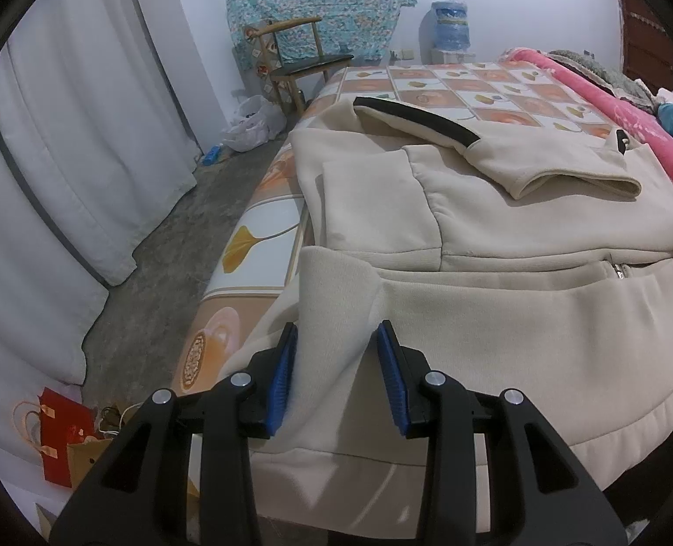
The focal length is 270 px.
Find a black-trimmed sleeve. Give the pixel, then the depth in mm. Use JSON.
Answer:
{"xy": [424, 121], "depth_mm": 193}

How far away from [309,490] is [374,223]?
149mm

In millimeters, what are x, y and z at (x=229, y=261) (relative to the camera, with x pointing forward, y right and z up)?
(199, -84, 9)

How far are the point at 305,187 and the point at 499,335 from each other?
16.9 cm

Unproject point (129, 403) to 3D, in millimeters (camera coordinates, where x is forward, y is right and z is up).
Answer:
(628, -703, -451)

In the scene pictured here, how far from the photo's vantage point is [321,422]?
0.108m

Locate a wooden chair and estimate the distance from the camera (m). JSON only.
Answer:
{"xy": [302, 69], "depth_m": 1.076}

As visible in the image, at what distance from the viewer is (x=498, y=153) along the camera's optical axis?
162 mm

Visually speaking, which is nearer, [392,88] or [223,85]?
[392,88]

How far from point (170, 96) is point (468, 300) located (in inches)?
76.10

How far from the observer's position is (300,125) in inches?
13.09

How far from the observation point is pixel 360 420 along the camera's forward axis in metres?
0.106

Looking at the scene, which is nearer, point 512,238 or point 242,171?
point 512,238

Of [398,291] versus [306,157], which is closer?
[398,291]

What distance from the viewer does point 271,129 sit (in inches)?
56.78

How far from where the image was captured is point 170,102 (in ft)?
3.954

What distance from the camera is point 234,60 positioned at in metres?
1.397

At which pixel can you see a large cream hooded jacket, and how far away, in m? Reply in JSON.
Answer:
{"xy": [489, 230], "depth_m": 0.137}

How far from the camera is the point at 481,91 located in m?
0.339

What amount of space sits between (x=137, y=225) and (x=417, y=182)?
1393 mm
